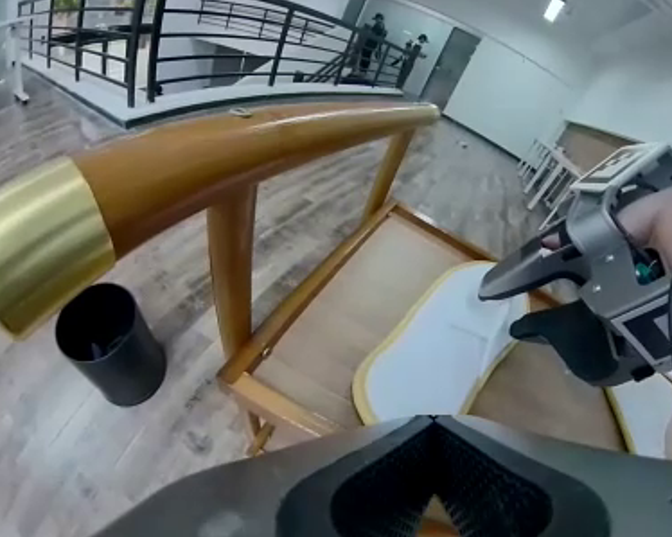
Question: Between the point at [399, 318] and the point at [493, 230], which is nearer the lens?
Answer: the point at [399, 318]

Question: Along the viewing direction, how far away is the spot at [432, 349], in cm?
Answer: about 19.9 centimetres

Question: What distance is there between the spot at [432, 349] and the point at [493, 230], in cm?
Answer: about 215.5 centimetres

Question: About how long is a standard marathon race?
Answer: About 42.2 kilometers

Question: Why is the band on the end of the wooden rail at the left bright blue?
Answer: It isn't blue; it's gold.

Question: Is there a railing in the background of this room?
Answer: Yes, a black one.

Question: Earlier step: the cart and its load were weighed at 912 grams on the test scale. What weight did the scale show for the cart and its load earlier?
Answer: 912 grams

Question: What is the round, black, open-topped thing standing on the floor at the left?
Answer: It is a trash bin.

